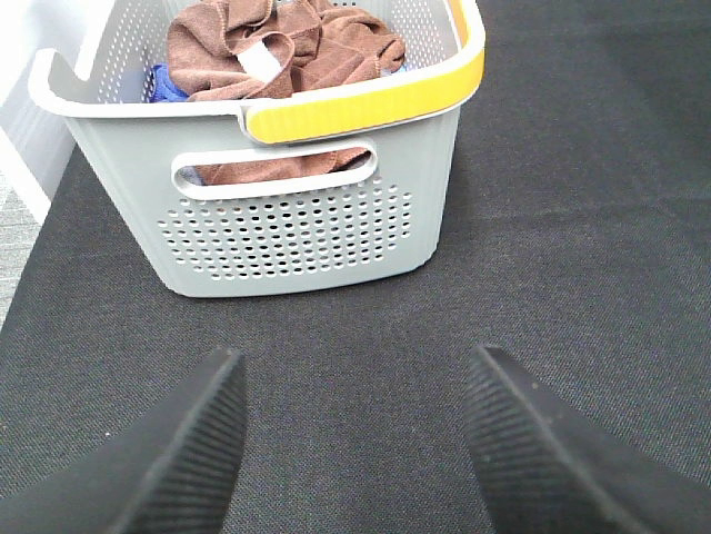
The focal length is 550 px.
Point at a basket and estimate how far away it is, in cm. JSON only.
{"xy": [357, 225], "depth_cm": 38.4}
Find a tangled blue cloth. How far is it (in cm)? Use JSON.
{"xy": [167, 91], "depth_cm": 49.0}
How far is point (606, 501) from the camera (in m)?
0.07
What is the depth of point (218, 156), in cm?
31.8
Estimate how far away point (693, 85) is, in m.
0.59
